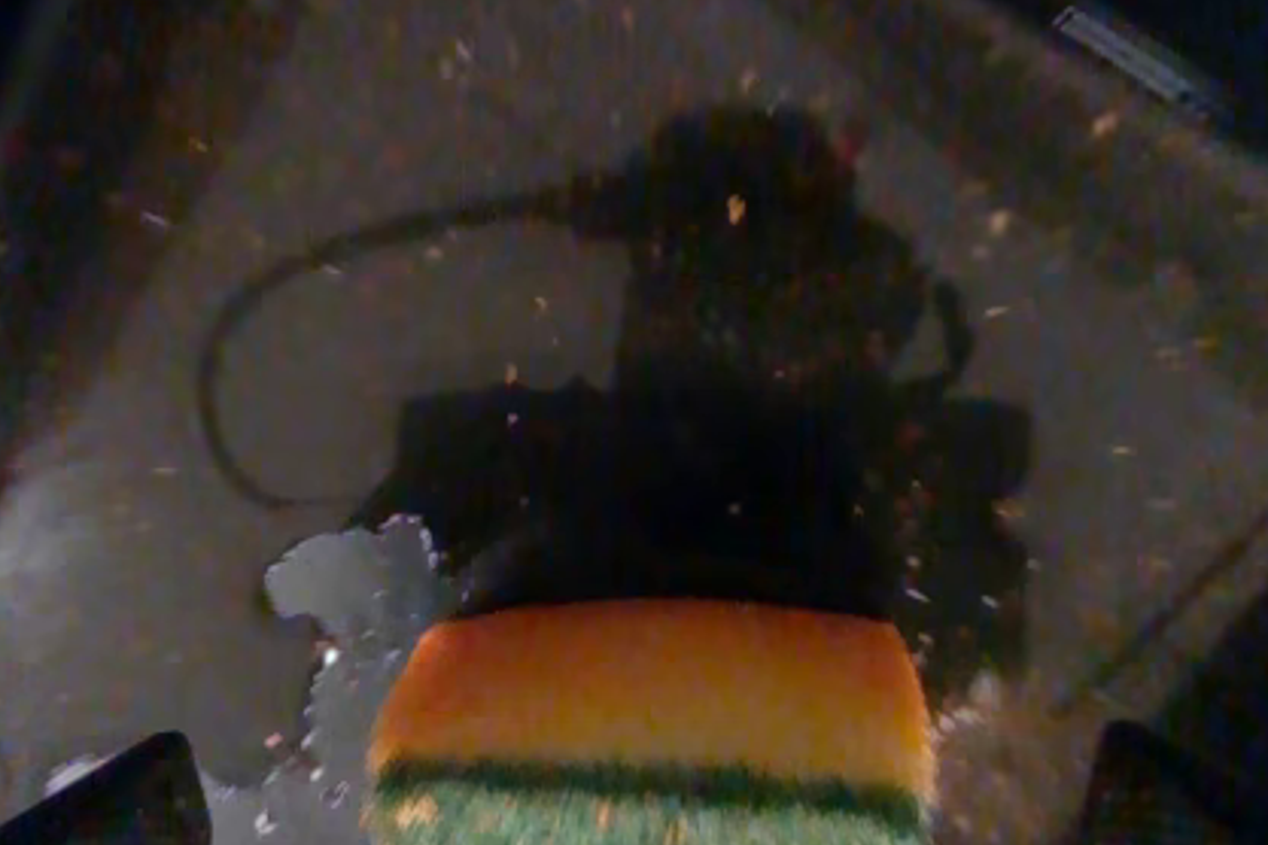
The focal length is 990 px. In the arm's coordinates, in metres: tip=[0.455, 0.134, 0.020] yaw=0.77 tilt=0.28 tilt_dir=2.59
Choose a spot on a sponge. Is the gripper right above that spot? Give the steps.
Sponge: at (655, 761)
Going straight down, the gripper lands at: (643, 781)
Error right in the image ≈ 0.001 m
Error up in the image ≈ 0.003 m
Image right, in the arm's axes = (cos(yaw), sin(yaw)) = (cos(0.77), sin(0.77)) = (0.718, 0.696)
Image up, in the arm's axes = (-sin(yaw), cos(yaw)) = (-0.696, 0.718)
Move = error right × image right + error up × image up = 0.001 × (0.718, 0.696) + 0.003 × (-0.696, 0.718) = (-0.001, 0.003) m
Target = tip + move = (0.455, 0.134) + (-0.001, 0.003) = (0.454, 0.137) m
Length of the move = √((-0.001)² + 0.003²) = 0.003 m
Lined up (within 0.02 m)? 0.003 < 0.02, so yes
